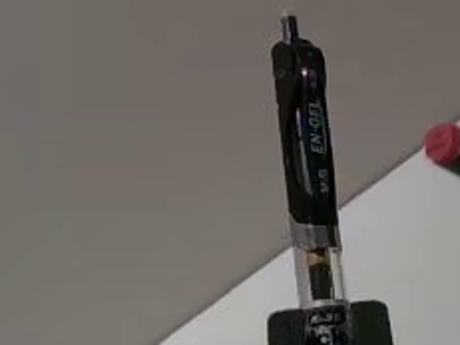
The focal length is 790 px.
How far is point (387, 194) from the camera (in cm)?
49.1
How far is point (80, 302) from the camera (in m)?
0.44
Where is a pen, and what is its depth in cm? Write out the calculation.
Pixel: (319, 324)
Edge pixels: (288, 196), (336, 191)
Size in the image = √((336 − 288)² + (196 − 191)²) = 48 px
True size ≈ 1.1 cm
Depth = focal length × true size / size in the image = 790 × 1.1 / 48 = 18.1 cm
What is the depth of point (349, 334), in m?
0.17
